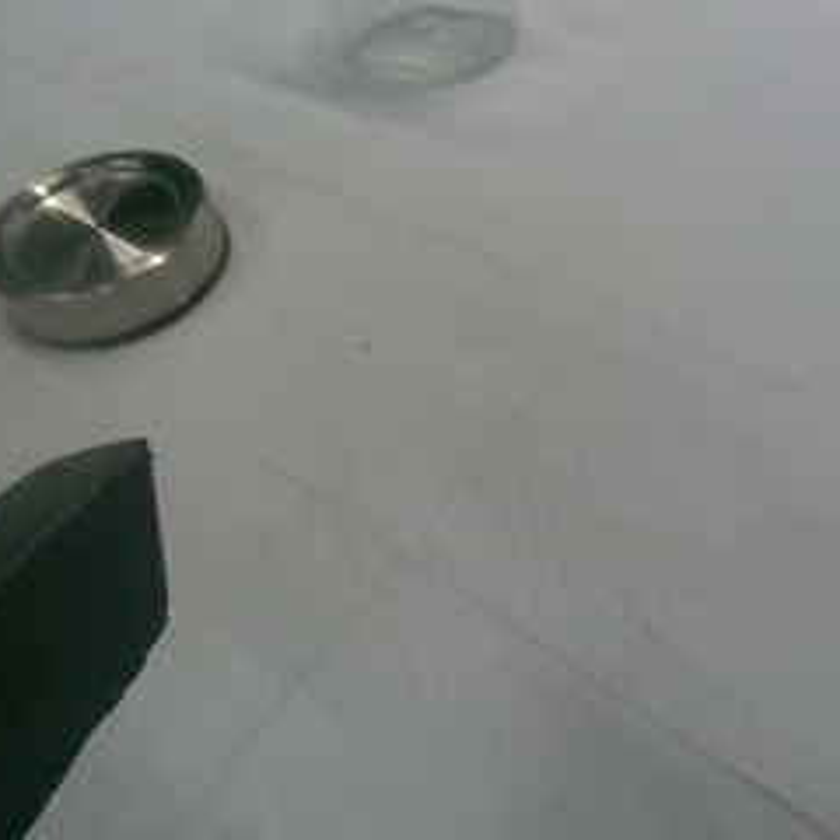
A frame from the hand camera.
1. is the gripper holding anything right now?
nothing that can be seen
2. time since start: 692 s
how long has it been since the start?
it's been 692 seconds since the start.
3. In this picture, how far from the camera is the lid at (x=103, y=239)? (in mm) Reply in plain English.
Depth: 230mm.
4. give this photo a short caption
round metal object on a white surface
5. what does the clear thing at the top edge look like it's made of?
it looks like clear glass or plastic.
6. Does the lid at (x=103, y=239) measure less than 30mm from side to side?
no
